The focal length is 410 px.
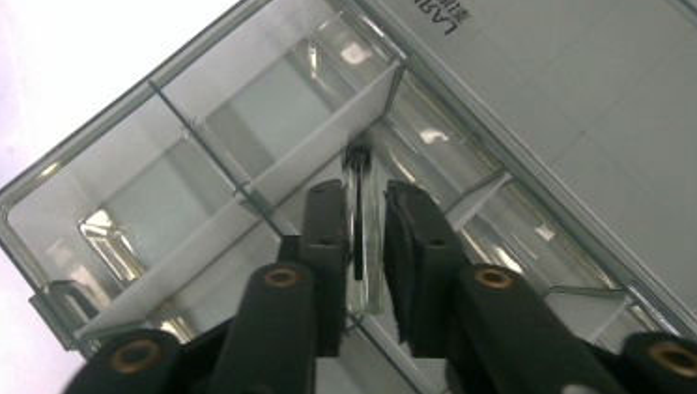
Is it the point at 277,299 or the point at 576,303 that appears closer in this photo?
the point at 277,299

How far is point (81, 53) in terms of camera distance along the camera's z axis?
0.17 metres

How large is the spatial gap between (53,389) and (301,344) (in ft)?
0.48

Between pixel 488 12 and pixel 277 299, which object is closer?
pixel 277 299

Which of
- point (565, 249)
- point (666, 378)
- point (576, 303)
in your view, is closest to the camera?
point (666, 378)

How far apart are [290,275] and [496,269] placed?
37 mm

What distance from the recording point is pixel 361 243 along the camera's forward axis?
102mm

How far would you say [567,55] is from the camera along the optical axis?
0.17 meters

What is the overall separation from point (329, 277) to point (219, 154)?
0.10 meters

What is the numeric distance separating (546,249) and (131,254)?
16.0 centimetres

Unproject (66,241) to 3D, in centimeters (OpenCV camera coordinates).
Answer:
(-10.9, 1.7, 15.1)

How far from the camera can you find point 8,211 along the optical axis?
0.12m

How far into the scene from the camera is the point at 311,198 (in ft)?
0.31

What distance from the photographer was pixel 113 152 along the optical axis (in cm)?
14.0

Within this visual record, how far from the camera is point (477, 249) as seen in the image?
15.7cm

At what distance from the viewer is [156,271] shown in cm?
11.5

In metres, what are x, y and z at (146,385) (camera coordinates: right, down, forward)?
(-0.026, 0.024, 0.050)
